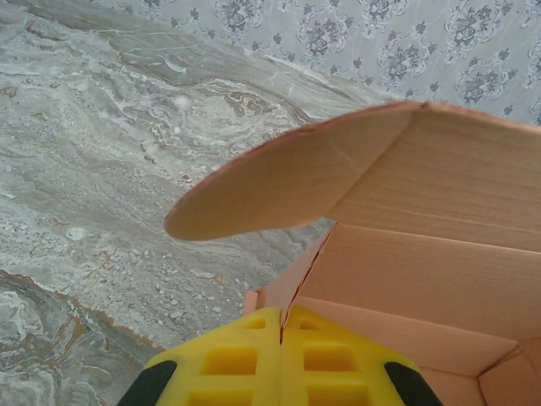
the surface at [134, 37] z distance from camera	39 cm
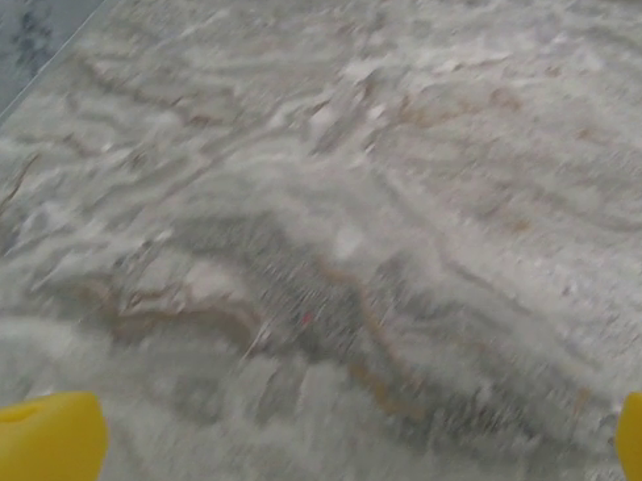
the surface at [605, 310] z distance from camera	17 cm
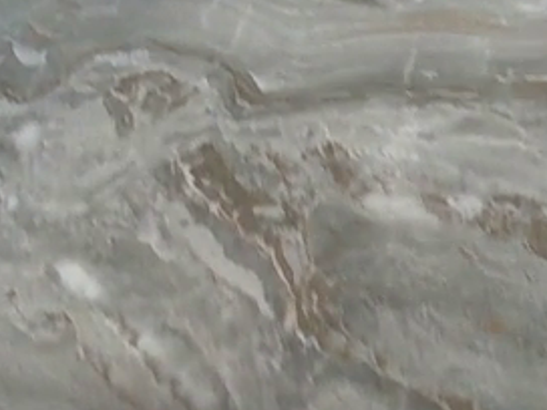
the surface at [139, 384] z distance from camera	34 cm
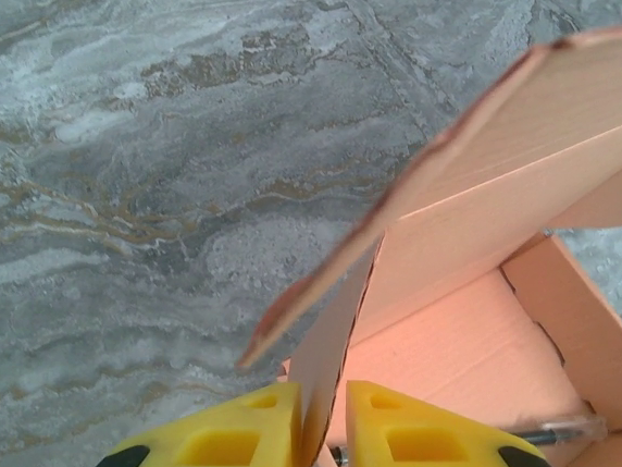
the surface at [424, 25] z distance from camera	34 cm
